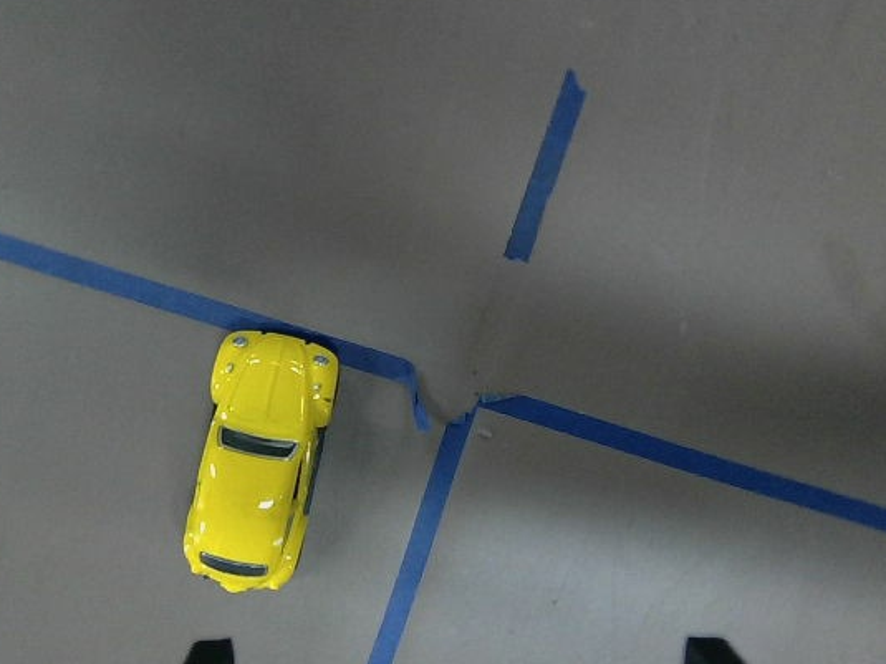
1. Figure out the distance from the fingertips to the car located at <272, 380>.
15.5 cm
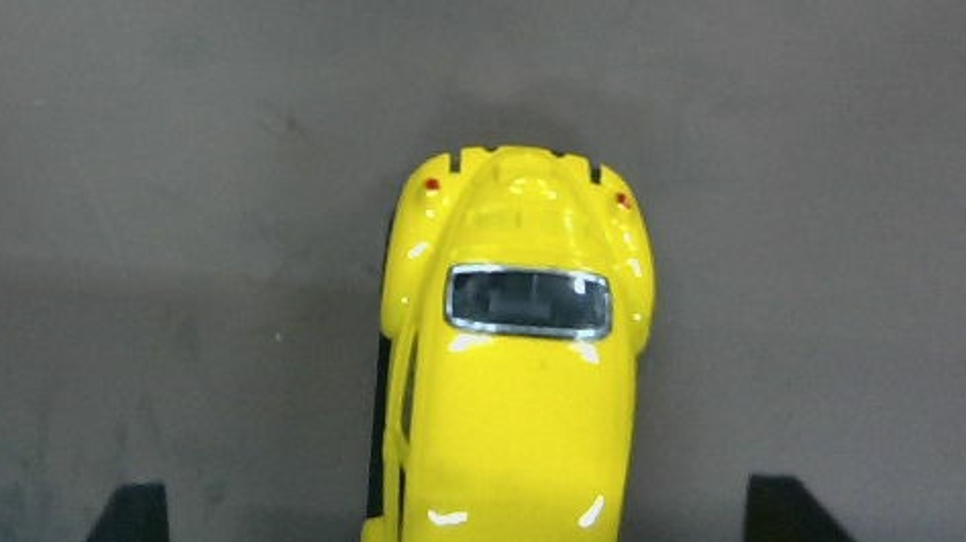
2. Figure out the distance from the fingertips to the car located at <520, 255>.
4.9 cm
